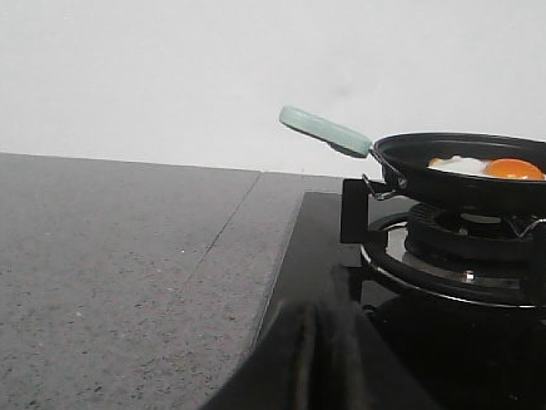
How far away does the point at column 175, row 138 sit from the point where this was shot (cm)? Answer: approximately 76.3 cm
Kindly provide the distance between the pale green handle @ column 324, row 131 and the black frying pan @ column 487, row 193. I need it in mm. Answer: approximately 107 mm
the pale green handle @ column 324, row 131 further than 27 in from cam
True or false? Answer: false
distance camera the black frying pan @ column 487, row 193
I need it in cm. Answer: approximately 36.3 cm
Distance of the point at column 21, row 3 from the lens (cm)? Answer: approximately 73.4 cm
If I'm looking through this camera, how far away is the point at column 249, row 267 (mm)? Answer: approximately 455 mm
